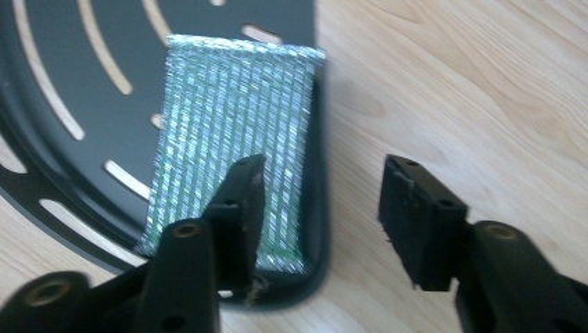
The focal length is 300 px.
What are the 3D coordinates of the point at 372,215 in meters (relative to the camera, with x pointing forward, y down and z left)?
(0.184, 0.030, -0.048)

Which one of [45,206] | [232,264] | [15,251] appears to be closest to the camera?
[232,264]

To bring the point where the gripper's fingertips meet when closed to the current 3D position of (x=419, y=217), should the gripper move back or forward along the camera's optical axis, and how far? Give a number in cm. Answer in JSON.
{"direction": "back", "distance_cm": 3.4}

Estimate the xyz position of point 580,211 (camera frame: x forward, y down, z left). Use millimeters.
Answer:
(185, 28, -177)

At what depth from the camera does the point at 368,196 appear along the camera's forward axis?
0.606 feet

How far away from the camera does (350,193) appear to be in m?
0.185

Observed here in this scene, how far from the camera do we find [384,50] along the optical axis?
0.191m

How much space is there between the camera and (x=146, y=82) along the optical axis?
0.615ft

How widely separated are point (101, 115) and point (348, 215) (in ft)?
0.539

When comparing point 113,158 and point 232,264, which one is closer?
point 232,264

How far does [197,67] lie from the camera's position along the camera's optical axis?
0.512 feet

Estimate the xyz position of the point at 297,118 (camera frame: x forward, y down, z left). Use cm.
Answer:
(15.3, -2.4, -0.2)

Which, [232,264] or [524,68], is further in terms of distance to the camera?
[524,68]

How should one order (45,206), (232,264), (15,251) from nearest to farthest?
(232,264)
(45,206)
(15,251)

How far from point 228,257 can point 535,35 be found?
235mm

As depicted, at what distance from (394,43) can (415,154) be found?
0.237 feet

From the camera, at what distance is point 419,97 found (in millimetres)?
189

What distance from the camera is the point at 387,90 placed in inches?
7.46

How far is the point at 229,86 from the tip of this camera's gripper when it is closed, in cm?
7.7

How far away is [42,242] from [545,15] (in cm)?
34.7

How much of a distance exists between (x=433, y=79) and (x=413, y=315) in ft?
0.479

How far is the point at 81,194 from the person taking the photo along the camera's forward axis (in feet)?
0.593

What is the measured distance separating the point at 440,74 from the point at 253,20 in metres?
0.124

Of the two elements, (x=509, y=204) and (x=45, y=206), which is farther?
(x=509, y=204)

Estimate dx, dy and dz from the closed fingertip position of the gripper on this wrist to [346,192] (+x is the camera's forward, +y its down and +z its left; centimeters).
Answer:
(7.2, 0.9, -2.3)

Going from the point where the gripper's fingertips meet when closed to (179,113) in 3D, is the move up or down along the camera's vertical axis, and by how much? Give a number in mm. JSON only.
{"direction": "up", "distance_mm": 34}

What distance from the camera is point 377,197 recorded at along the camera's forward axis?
0.185 metres
